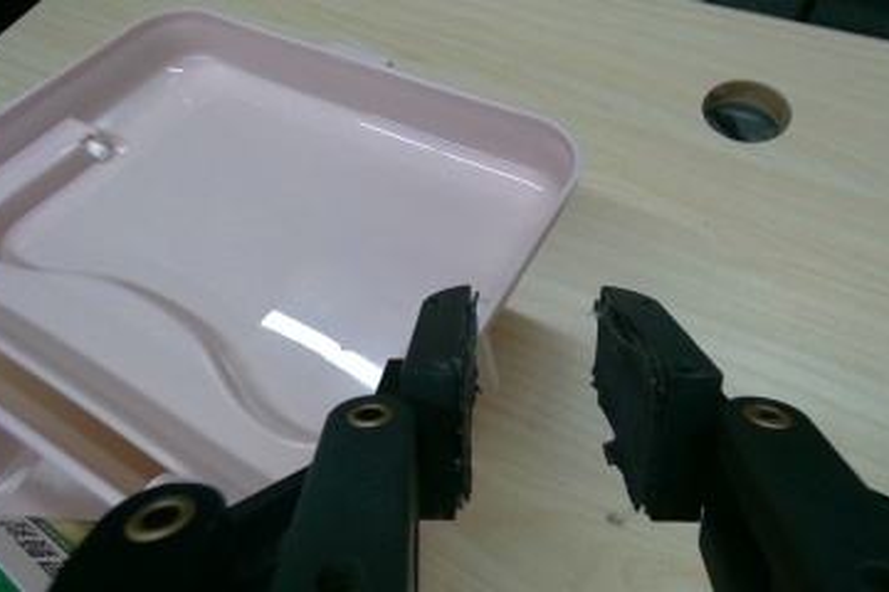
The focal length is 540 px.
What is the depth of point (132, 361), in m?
0.18
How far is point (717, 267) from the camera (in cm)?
27.2
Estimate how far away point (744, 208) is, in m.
0.28
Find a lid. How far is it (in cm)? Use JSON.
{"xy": [235, 191], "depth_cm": 21.7}
